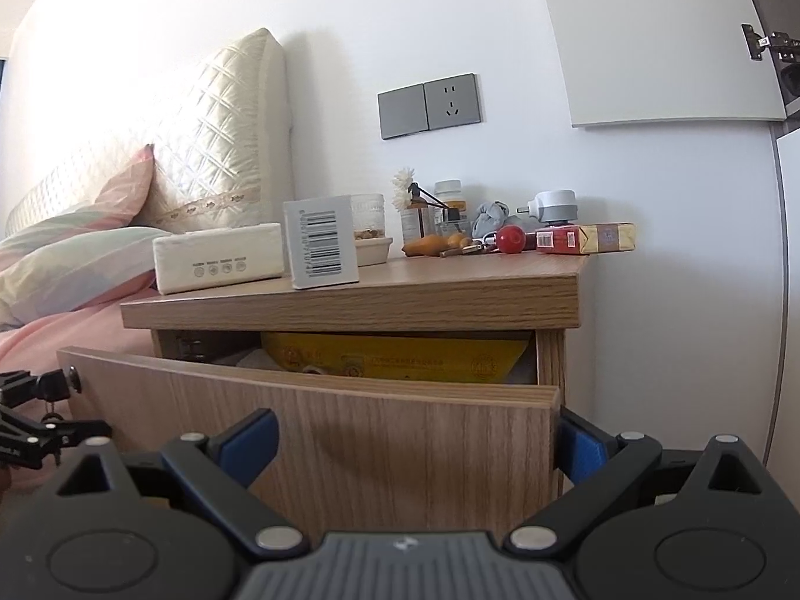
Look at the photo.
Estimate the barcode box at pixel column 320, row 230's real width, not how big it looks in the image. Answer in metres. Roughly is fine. 0.04
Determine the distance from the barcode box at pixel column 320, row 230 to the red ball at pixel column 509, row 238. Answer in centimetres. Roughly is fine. 24
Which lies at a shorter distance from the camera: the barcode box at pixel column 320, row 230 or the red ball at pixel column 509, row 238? barcode box
